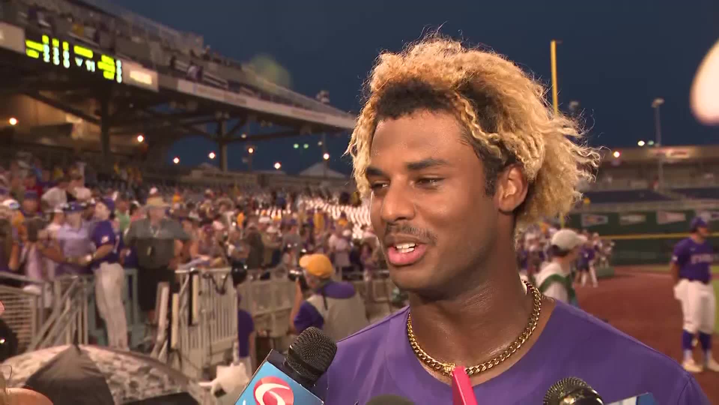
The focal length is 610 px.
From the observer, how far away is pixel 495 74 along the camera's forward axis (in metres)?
1.46

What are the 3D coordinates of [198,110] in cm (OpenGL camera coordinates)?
(-638, 366, -2423)

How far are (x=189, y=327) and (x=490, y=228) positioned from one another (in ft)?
20.3

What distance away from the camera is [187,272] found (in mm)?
6957

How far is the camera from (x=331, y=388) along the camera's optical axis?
150cm

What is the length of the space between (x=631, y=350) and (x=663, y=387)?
3.8 inches

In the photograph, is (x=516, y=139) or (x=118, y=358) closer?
(x=516, y=139)

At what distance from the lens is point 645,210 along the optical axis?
29.1 m

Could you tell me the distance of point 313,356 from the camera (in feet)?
4.51

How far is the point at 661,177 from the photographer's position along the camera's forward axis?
42500 millimetres

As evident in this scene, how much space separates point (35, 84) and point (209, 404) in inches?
810

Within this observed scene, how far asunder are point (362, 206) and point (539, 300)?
66.4 ft

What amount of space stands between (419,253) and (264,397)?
1.46 feet

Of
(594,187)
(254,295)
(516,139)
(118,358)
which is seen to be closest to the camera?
(516,139)

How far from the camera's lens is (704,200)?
34688mm

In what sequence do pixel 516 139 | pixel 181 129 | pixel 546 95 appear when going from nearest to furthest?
pixel 516 139 → pixel 546 95 → pixel 181 129

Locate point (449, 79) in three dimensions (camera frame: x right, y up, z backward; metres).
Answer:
(0.21, 0.29, -1.42)

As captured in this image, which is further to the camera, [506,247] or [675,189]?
[675,189]

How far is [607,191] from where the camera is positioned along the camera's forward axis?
39406mm

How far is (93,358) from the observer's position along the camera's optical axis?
2.01m

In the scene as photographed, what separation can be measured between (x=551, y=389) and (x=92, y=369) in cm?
151

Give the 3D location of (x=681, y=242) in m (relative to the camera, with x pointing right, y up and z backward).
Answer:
(4.12, -0.51, -7.81)
